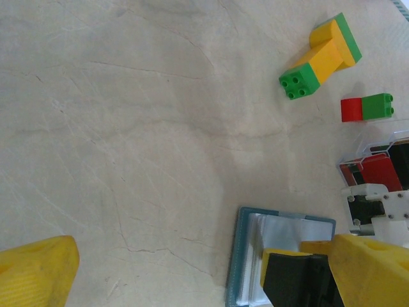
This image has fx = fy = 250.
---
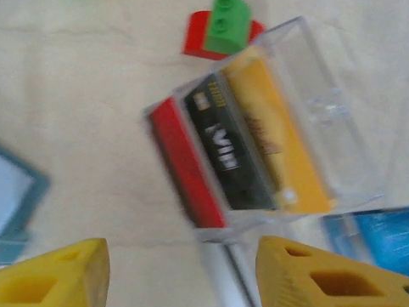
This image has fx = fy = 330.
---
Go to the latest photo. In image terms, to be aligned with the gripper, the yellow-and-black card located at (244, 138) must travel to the left.
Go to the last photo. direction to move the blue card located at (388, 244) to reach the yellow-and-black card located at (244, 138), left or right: left
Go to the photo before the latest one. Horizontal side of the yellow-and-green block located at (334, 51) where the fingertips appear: left
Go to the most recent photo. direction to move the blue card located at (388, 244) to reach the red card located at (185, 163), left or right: left
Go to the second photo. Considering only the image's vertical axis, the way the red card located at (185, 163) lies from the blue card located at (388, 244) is up.
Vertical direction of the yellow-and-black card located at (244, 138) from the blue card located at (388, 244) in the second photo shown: up
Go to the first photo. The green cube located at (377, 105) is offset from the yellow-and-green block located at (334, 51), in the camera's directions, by 7.0 centimetres right, 6.1 centimetres down and 2.6 centimetres forward.
